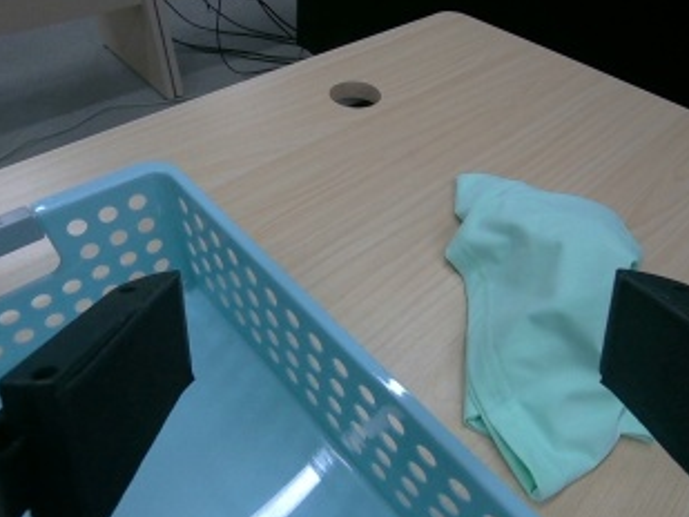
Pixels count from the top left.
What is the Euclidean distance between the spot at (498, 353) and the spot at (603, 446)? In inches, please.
2.6 inches
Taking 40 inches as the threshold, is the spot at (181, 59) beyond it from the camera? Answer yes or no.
yes
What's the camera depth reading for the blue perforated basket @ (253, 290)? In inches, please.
8.9 inches
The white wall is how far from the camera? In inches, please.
not visible
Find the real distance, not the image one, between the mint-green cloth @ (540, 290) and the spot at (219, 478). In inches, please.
7.1 inches
